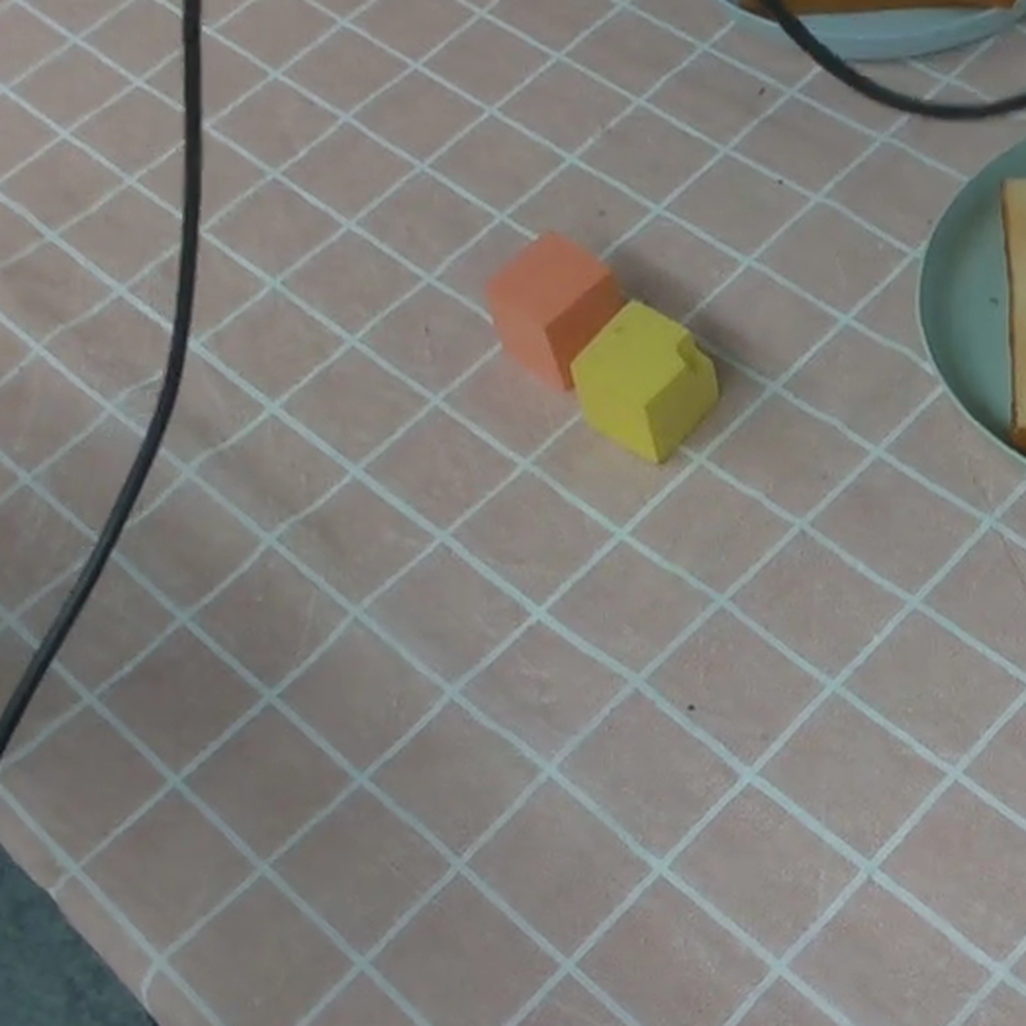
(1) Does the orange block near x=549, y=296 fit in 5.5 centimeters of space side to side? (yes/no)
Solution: yes
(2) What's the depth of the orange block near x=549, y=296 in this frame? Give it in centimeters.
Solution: The range from the camera to the orange block near x=549, y=296 is 61.3 centimeters.
